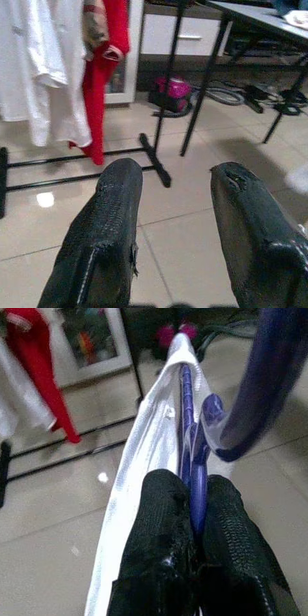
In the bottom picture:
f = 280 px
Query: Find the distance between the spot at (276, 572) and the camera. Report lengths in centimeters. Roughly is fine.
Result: Somewhere near 6 cm.
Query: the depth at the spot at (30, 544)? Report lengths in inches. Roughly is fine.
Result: That's 36 in.
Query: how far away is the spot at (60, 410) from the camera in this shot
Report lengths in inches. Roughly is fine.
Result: I'd estimate 36 in.
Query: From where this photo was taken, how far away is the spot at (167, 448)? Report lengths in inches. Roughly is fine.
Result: 6 in from the camera.
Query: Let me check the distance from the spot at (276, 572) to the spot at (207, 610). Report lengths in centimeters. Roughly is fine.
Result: Best guess: 2 cm.
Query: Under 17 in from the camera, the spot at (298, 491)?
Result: no
